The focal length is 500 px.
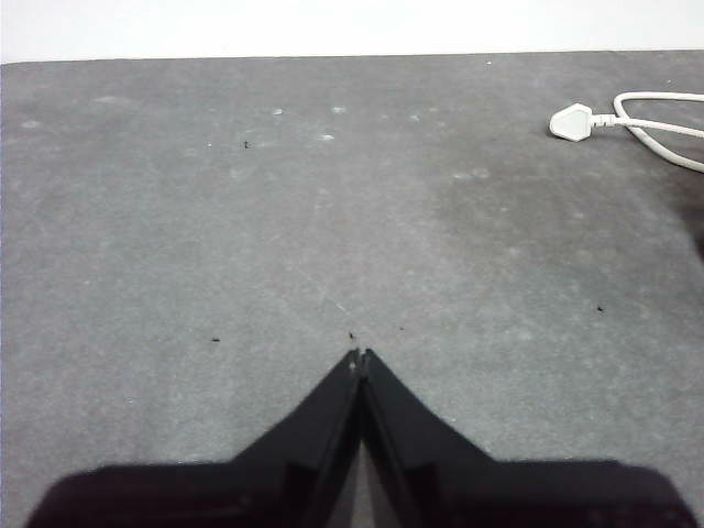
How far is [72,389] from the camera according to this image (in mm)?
236

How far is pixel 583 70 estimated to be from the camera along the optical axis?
24.95 inches

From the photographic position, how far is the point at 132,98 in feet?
1.740

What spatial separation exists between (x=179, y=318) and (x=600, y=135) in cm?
41.6

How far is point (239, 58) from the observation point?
0.647 metres

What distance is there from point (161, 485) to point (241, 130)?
1.485 feet

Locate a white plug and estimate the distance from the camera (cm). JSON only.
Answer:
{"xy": [572, 122], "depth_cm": 46.7}

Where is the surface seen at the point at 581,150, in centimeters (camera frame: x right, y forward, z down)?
(20.0, 45.4, -10.4)

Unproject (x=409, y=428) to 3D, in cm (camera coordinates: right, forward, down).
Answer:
(0.9, 8.9, 2.9)

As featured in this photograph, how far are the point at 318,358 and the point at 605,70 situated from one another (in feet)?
1.917

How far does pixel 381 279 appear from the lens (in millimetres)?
303

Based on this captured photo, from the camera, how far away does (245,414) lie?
0.745 feet

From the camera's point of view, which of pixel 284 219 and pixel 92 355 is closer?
pixel 92 355

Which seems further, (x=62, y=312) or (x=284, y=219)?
(x=284, y=219)

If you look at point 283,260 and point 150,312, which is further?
point 283,260

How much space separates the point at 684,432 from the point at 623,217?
18.4 cm

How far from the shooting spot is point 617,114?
524 mm

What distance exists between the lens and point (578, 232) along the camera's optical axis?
348 millimetres
